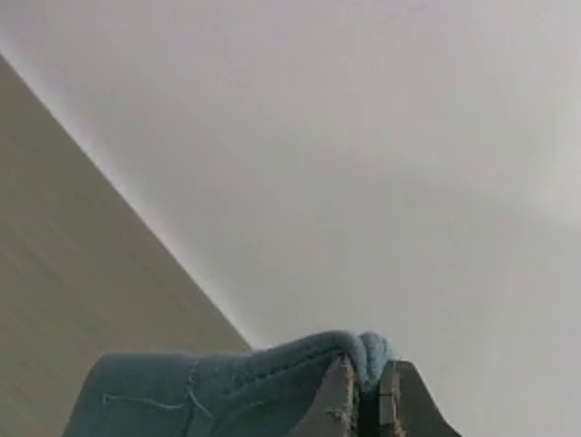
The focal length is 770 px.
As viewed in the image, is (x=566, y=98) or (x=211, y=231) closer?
(x=566, y=98)

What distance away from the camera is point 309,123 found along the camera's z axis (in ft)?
2.634

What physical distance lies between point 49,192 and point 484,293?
48.2cm

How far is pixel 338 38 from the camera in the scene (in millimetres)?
748

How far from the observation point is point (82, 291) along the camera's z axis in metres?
0.765

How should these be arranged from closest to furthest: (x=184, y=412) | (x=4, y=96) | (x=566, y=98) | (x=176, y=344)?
(x=184, y=412) < (x=566, y=98) < (x=4, y=96) < (x=176, y=344)

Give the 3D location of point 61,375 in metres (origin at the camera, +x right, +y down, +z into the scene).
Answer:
(-0.201, 0.140, 0.700)

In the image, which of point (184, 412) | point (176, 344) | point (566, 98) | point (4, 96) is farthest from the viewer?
point (176, 344)

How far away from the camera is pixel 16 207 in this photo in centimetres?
74.0

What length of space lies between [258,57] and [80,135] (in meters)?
0.218

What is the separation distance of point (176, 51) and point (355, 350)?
67.8cm

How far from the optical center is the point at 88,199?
829 millimetres

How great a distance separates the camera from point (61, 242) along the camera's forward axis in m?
0.770

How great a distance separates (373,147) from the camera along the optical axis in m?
0.803

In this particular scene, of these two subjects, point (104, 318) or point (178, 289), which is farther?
point (178, 289)

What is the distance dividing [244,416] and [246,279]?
0.761m

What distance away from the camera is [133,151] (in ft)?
2.811

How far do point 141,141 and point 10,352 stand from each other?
0.277 m

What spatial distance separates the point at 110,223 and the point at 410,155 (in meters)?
0.325

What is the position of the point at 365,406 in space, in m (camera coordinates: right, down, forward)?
(0.013, 0.033, 0.131)

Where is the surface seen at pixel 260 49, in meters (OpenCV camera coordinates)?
(-0.027, -0.163, 0.770)

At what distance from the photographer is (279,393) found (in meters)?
0.161
